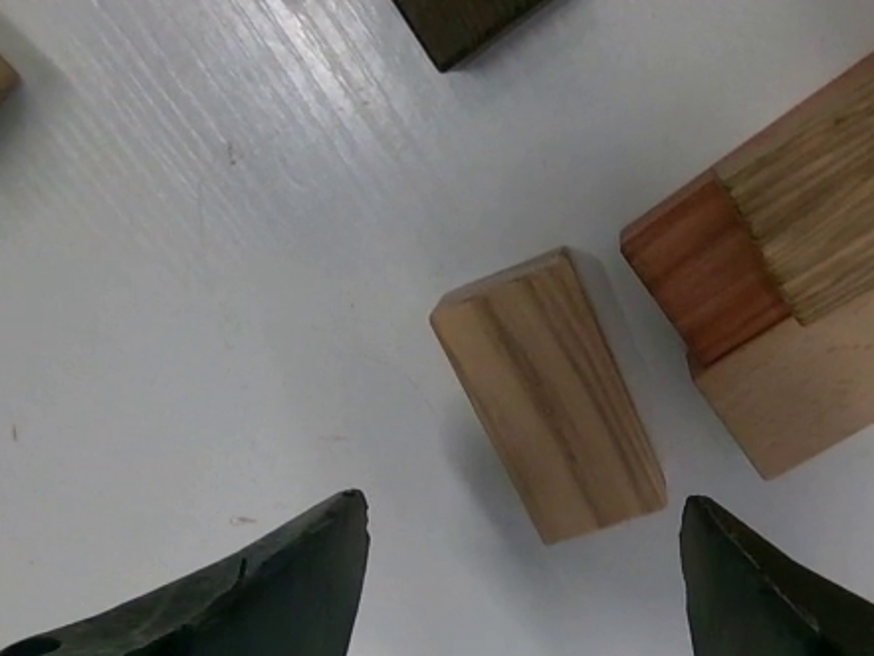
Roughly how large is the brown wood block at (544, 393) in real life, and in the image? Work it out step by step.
Real size ~ 5.9 cm
Edges: (495, 276), (601, 528)
Size in pixels = sqrt((601 - 495)**2 + (528 - 276)**2) = 273 px
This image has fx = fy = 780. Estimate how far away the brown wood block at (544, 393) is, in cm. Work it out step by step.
Distance from the camera = focal length * real size / size in pixels = 780 * 5.9 / 273 = 16.9 cm
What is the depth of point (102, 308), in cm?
17.3
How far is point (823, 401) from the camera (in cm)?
15.4
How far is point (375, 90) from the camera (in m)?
0.150
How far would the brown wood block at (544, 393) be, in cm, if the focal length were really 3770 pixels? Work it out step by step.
Distance from the camera = focal length * real size / size in pixels = 3770 * 5.9 / 273 = 81.5 cm
